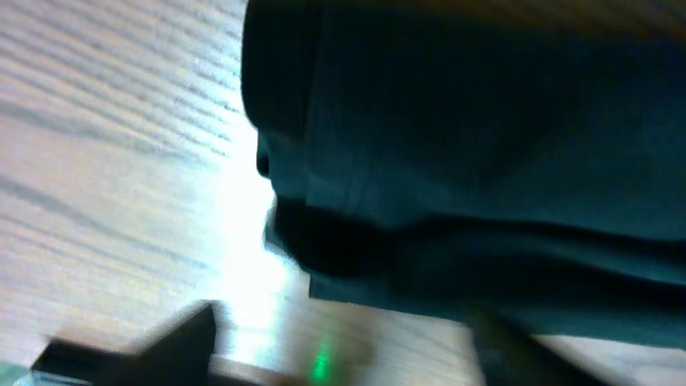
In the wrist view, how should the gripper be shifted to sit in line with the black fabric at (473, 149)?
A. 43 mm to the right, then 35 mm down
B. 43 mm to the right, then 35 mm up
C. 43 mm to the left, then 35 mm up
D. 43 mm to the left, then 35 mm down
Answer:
B
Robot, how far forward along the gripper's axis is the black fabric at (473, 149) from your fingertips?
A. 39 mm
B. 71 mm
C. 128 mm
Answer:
A
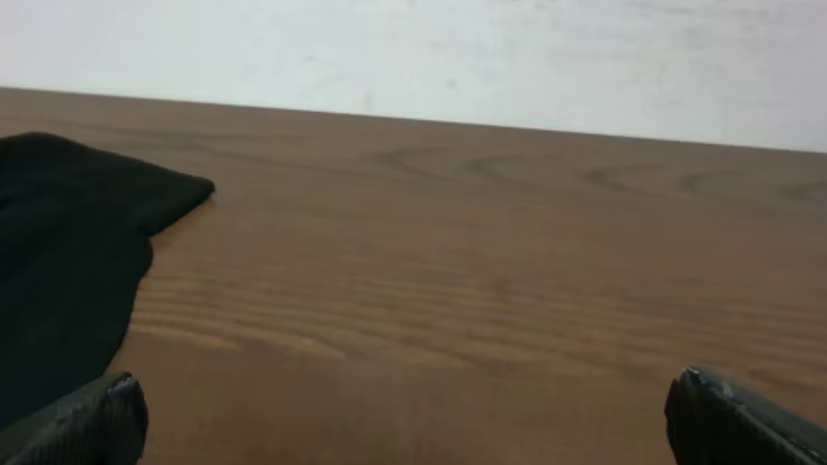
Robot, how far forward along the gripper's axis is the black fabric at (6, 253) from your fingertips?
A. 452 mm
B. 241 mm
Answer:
B
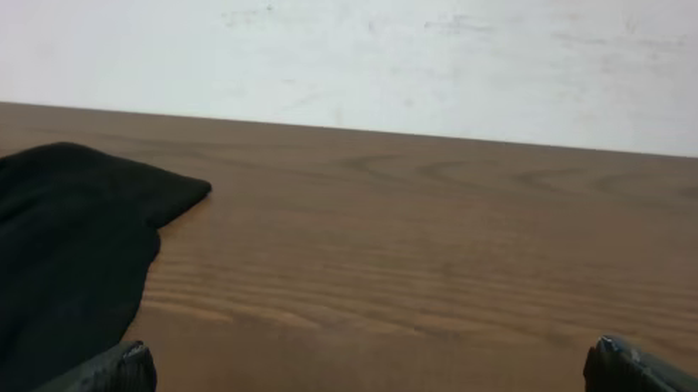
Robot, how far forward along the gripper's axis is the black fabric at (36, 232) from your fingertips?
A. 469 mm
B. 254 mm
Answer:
B
